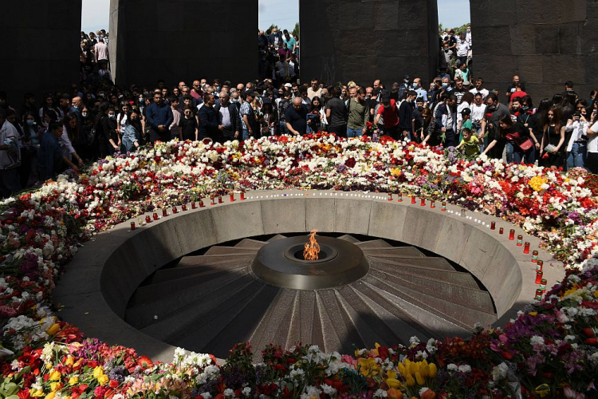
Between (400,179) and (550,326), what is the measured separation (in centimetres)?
594

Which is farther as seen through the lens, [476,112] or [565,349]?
[476,112]

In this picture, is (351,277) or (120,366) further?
(351,277)

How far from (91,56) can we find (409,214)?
1601 centimetres

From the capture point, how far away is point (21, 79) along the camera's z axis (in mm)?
15195

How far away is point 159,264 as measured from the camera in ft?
27.6

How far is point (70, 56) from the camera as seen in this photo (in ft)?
53.1

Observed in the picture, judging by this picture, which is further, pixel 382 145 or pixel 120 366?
pixel 382 145

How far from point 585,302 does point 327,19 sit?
53.2 ft

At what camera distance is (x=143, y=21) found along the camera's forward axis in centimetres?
1891

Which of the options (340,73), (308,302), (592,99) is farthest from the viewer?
(340,73)

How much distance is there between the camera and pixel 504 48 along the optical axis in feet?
53.9

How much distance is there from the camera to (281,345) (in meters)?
6.12

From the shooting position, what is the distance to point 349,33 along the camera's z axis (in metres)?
19.2

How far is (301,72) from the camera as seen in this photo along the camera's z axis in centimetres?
1998

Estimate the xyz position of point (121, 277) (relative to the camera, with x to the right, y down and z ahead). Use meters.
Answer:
(-2.32, 1.01, 7.42)

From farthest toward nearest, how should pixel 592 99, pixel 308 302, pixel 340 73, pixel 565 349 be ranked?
pixel 340 73, pixel 592 99, pixel 308 302, pixel 565 349

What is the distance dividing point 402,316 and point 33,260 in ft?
13.6

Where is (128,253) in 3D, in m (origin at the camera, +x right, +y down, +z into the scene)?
(-2.30, 0.73, 7.69)

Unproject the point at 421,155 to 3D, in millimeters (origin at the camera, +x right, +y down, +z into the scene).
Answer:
(2227, -805, 10344)

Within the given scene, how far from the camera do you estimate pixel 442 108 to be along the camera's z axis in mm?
13266

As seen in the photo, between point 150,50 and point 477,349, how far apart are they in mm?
17330

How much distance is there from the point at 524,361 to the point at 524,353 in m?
0.11
